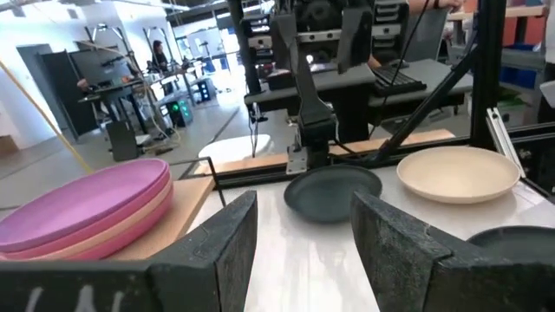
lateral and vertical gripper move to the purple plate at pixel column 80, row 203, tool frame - 28.2cm to the left / 13.1cm down
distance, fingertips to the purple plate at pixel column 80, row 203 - 39.1cm
